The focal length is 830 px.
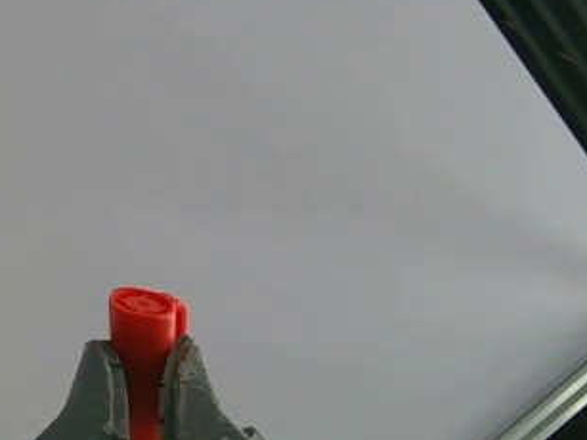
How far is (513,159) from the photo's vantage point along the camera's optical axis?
3.207 ft

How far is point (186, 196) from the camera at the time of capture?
2.840 feet

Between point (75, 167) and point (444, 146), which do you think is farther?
point (444, 146)

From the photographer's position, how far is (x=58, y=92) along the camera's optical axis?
2.717 feet

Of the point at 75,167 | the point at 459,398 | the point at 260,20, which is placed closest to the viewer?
the point at 75,167

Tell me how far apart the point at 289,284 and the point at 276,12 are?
0.950ft

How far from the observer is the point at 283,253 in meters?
0.896

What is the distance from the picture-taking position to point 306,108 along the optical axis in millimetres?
906

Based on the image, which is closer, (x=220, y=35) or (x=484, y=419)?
(x=220, y=35)

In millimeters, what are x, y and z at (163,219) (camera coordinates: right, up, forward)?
(-137, 1, 858)

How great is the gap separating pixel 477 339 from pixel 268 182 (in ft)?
0.969

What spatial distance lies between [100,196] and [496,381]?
488 millimetres

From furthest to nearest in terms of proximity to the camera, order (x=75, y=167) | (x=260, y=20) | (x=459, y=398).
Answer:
(x=459, y=398), (x=260, y=20), (x=75, y=167)

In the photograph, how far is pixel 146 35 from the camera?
33.71 inches

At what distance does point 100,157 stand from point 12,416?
0.921ft

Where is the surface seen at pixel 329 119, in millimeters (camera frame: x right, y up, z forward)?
(35, 107, 914)

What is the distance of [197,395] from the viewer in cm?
11.2

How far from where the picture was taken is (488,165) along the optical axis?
96.8 cm

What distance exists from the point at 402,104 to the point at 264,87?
15.5 centimetres

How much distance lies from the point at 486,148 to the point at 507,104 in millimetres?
55

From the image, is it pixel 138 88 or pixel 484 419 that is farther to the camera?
pixel 484 419

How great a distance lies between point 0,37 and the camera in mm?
812

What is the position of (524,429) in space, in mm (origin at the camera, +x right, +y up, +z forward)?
(252, -234, 966)
